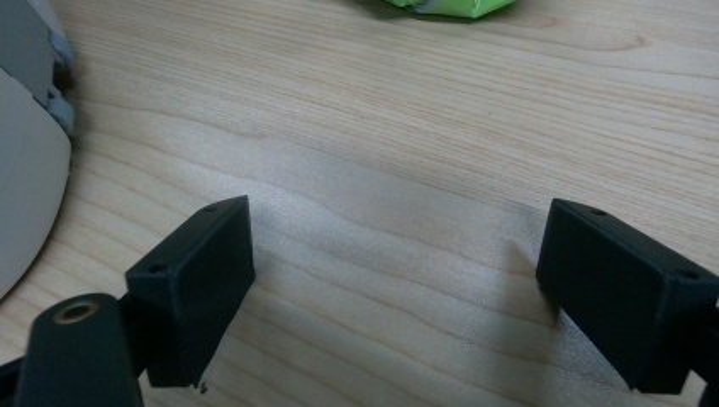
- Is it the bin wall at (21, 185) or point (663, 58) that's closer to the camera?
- The bin wall at (21, 185).
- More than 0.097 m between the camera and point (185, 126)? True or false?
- True.
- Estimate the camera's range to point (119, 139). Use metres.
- 0.125 m.
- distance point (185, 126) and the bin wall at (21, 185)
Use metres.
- 0.048 m.
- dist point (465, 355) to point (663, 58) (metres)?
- 0.141 m.
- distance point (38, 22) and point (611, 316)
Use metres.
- 0.181 m.
